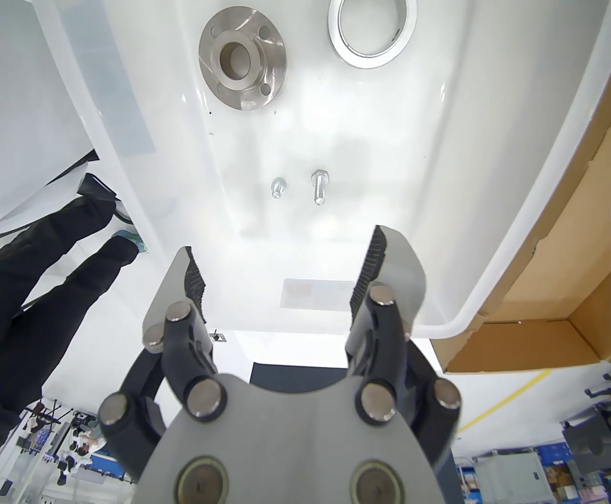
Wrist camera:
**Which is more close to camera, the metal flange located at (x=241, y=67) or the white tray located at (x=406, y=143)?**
the metal flange

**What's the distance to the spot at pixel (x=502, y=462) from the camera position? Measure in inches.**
approximately 136.8 inches

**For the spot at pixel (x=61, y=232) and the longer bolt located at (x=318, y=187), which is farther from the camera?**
the spot at pixel (x=61, y=232)

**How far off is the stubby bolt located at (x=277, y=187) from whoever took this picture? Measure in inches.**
approximately 7.6 inches

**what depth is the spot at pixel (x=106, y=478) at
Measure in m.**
approximately 3.629 meters

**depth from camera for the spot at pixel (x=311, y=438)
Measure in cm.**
approximately 5.1 centimeters

